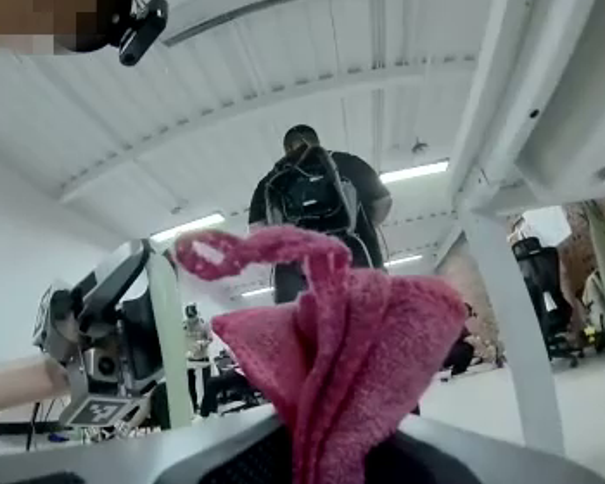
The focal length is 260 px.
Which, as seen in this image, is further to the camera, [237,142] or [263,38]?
[237,142]

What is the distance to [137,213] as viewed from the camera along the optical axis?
364.9 centimetres

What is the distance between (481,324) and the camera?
4190mm

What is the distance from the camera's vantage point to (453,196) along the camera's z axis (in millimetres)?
460

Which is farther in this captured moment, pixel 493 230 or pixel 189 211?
pixel 189 211

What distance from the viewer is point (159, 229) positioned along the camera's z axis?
13.509 feet

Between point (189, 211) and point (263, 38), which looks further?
point (189, 211)

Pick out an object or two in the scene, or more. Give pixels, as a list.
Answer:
- cloth (348, 351)

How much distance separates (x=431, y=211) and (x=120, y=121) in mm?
5080

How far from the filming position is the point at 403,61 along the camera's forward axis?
7.310ft

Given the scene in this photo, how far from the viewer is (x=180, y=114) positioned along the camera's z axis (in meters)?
2.485

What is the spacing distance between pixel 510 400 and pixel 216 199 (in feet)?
13.171

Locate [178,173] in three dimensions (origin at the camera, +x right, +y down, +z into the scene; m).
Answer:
(-1.569, -0.890, 3.176)

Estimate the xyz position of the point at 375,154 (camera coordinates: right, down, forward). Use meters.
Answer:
(0.964, -1.181, 3.363)

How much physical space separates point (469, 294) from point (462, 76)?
4.105 metres

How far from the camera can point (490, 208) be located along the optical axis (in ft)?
1.357

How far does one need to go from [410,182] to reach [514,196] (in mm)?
3796

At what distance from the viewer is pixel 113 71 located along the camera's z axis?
1.895 metres
